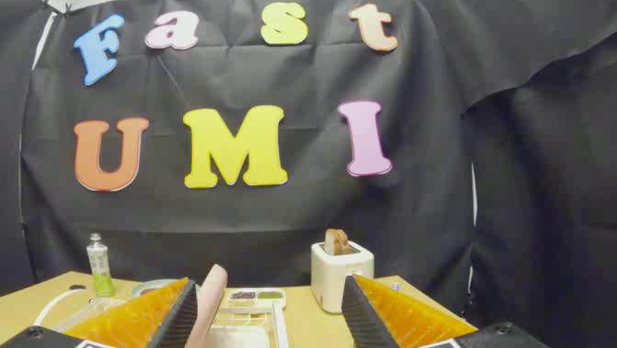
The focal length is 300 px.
Who's farther from the camera here, point column 386, row 210 or the small tray at column 256, row 296?
Point column 386, row 210
State how much farther from the camera point column 199, row 95 is than the small green bottle at column 98, row 267.
35.7 cm
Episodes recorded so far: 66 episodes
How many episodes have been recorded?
66 episodes have been recorded so far.
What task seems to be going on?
Preparing food at a table
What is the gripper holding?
It doesn't seem to be holding anything, as nothing is visible between its orange fingers except a pinkish, rod-like object near the left one, and I can't tell whether that is being touched.
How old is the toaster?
I can't tell the toaster's age from a photo.
